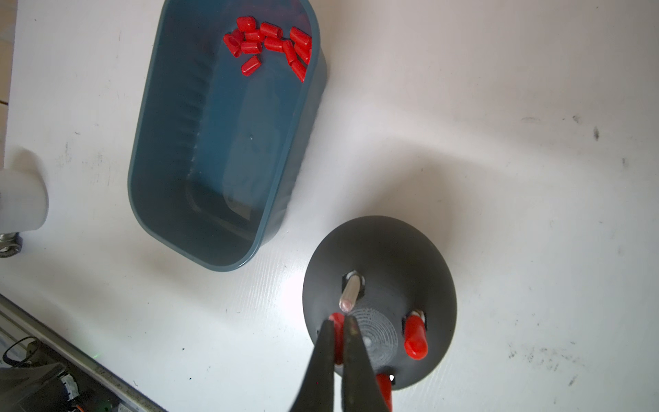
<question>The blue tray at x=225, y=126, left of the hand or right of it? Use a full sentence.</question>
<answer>For alignment with the blue tray at x=225, y=126, the direction of travel is left.</answer>
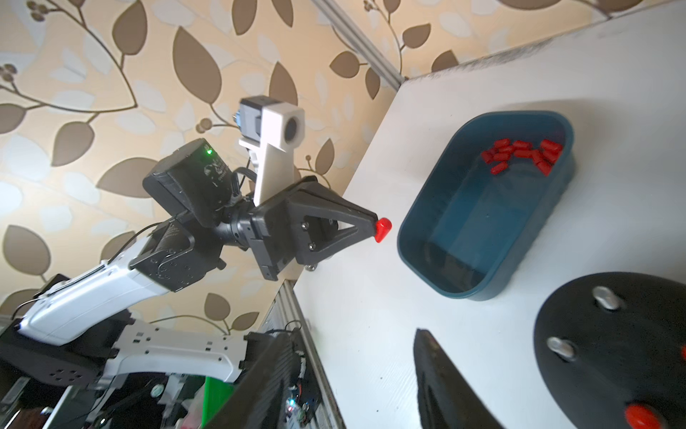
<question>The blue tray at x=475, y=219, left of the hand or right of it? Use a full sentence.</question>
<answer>For alignment with the blue tray at x=475, y=219, the direction of travel is right.</answer>
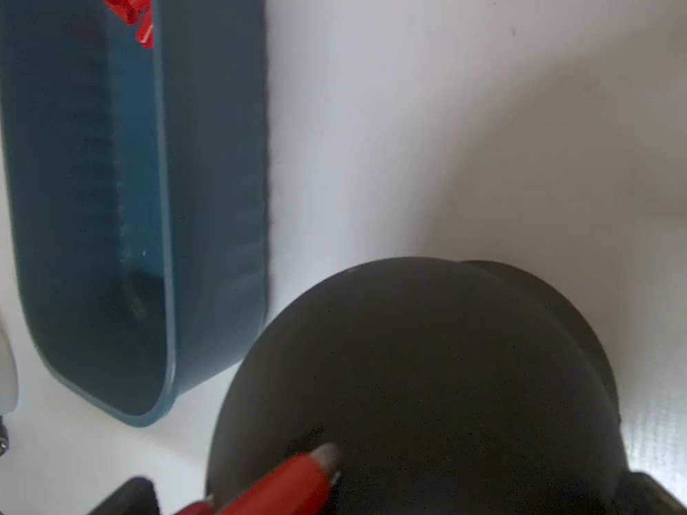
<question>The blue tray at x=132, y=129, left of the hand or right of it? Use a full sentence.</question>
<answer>For alignment with the blue tray at x=132, y=129, the direction of travel is left.</answer>
